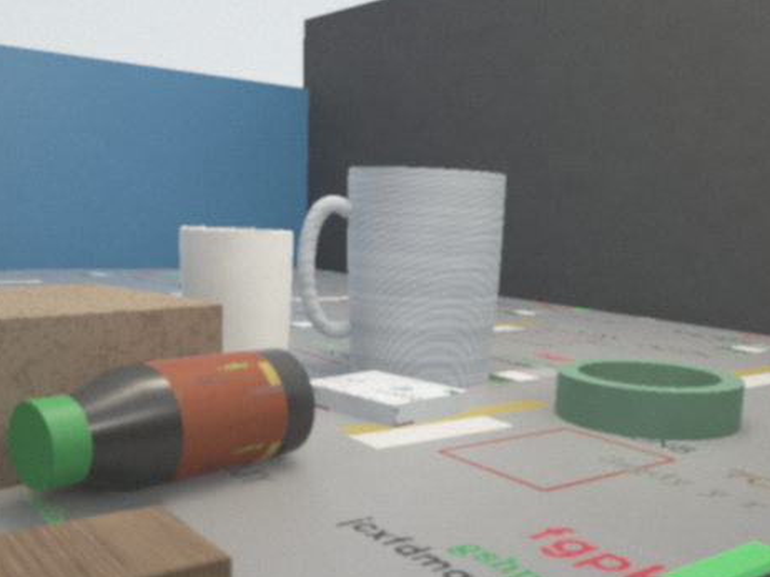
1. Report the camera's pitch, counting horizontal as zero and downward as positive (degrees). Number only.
5
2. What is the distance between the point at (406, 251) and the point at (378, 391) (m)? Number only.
0.095
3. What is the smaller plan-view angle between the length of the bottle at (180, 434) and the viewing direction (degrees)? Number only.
42
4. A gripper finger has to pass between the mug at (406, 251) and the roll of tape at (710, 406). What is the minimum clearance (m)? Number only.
0.061
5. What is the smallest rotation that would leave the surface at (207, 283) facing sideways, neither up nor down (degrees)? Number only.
2
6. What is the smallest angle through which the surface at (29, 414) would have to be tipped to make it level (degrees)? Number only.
89
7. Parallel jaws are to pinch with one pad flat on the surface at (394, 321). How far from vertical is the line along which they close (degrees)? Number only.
87
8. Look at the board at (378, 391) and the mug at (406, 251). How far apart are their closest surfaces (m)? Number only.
0.014
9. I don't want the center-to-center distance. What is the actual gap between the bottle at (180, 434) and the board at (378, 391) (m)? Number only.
0.069
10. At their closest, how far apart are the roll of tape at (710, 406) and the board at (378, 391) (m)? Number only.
0.049
